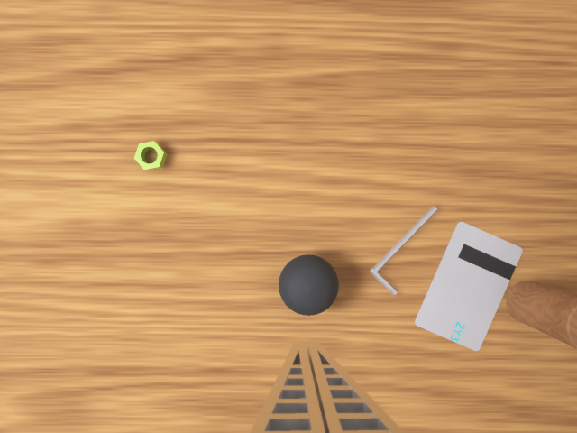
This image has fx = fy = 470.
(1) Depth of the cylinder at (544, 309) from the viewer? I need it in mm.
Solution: The cylinder at (544, 309) sits about 306 millimetres away.
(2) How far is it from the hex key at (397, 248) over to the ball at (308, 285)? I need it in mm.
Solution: I'd say 81 millimetres.
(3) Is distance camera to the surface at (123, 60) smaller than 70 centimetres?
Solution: Yes.
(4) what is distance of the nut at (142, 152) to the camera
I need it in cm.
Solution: It's roughly 34.6 centimetres from the lens.
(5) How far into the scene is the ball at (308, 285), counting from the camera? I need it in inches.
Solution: I'd estimate 12.4 inches.
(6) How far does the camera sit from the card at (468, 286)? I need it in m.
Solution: It's 0.357 metres away.
